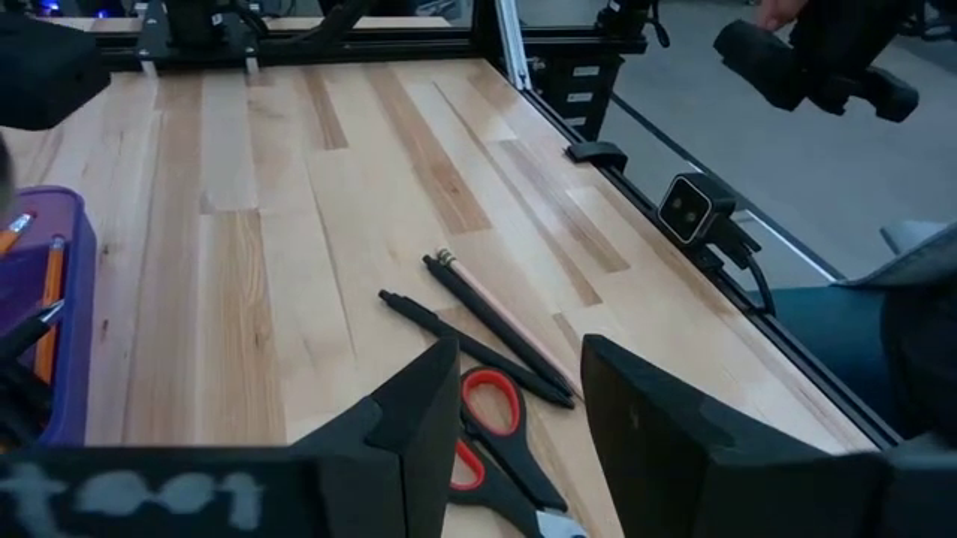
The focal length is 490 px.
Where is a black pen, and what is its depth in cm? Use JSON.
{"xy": [399, 304], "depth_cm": 31.9}
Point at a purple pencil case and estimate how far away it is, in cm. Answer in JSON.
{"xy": [51, 202], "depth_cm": 31.5}
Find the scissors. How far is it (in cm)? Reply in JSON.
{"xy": [516, 492], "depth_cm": 23.4}
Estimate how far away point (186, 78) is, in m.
0.55
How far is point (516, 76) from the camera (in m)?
0.62
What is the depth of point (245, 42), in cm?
57.4
